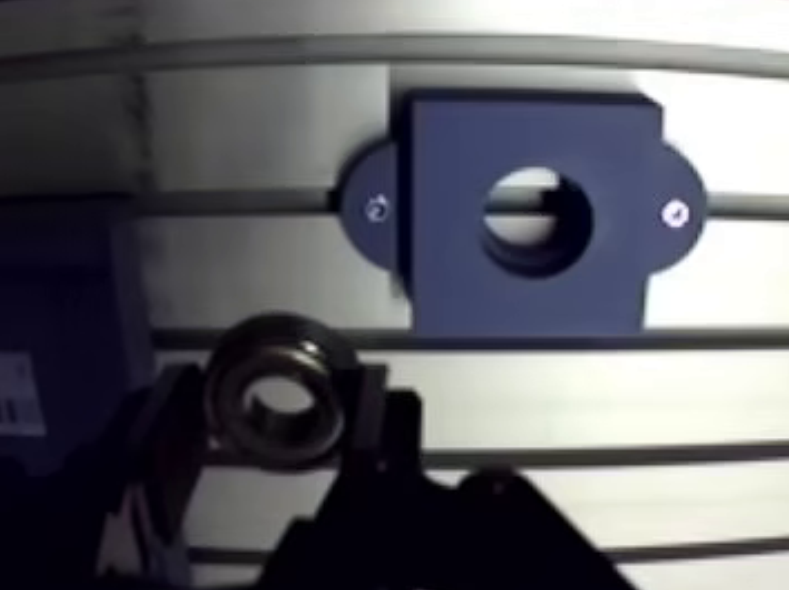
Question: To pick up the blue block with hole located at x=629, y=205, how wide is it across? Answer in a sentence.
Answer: The true width of the blue block with hole located at x=629, y=205 is 75 mm.

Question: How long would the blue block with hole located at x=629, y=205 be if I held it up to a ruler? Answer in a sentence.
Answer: Based on the photo, the length of the blue block with hole located at x=629, y=205 is estimated at 117 mm.

